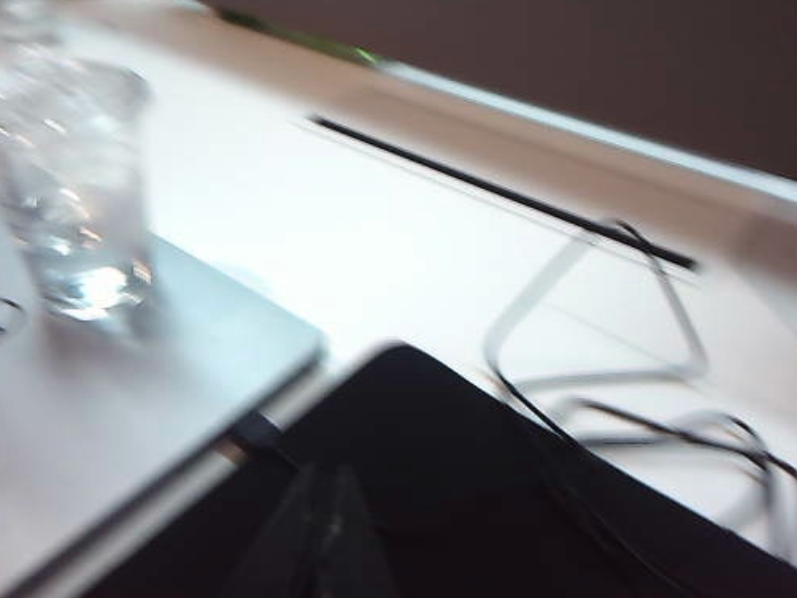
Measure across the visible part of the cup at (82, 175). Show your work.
Actual span ~ 7.9 cm
Endpoints: (3, 217), (138, 146)
Span in pixels = sqrt((138 - 3)**2 + (217 - 146)**2) = 153 px
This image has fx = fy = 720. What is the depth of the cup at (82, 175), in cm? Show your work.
Depth = focal length * actual span / span in pixels = 720 * 7.9 / 153 = 37.2 cm
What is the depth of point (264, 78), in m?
0.771
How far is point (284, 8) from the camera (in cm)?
84.7
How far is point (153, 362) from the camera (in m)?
0.384
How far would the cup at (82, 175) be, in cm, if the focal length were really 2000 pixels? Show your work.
Depth = focal length * actual span / span in pixels = 2000 * 7.9 / 153 = 103.3 cm
